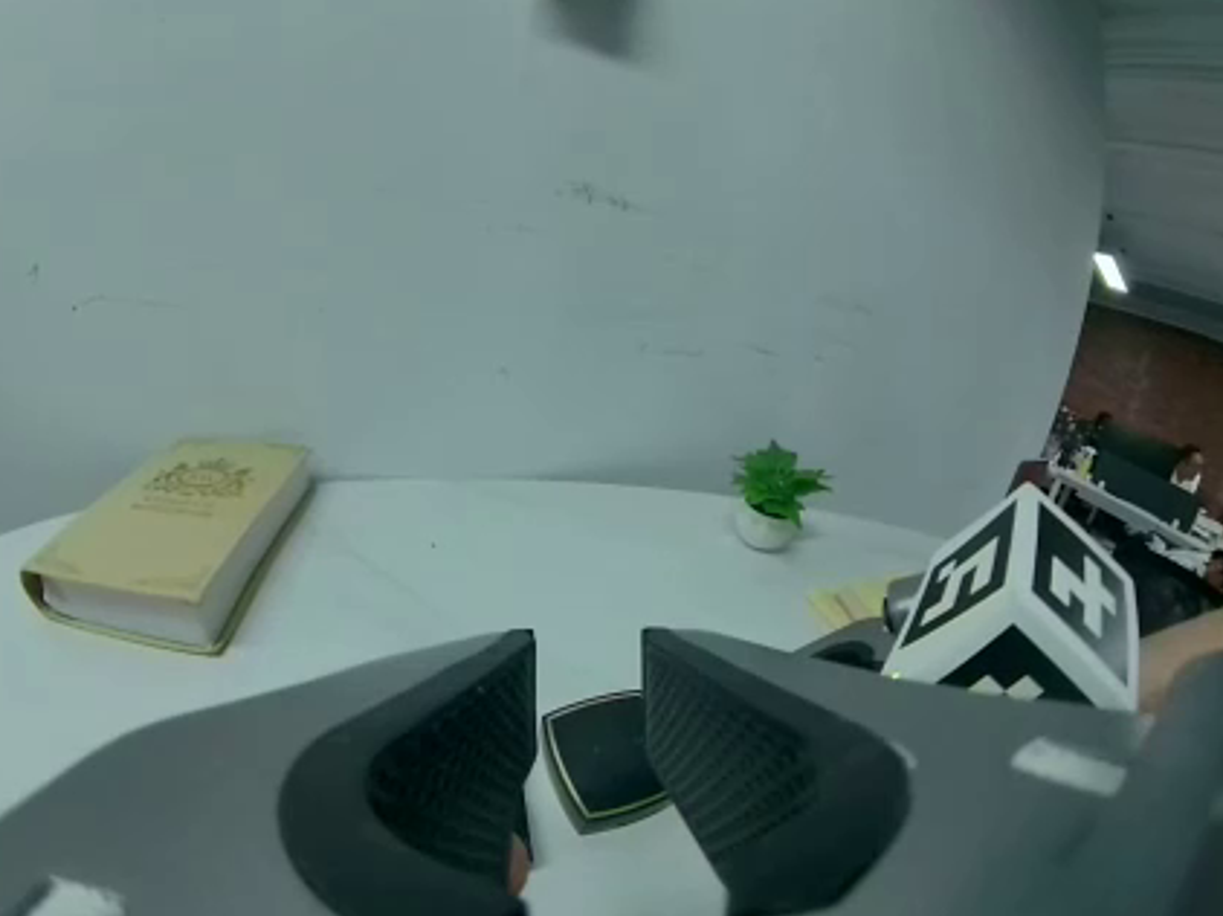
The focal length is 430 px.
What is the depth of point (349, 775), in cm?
4.2
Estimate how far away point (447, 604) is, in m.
0.297
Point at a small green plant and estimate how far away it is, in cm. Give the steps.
Position in the image: (769, 476)
Opposite edges: (737, 459), (802, 498)
Size in the image = √((802 − 737)² + (498 − 459)²) = 76 px
Actual size ≈ 7.5 cm
Depth = focal length × actual size ÷ size in the image = 430 × 7.5 ÷ 76 = 42.4 cm
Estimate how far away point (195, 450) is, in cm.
32.7
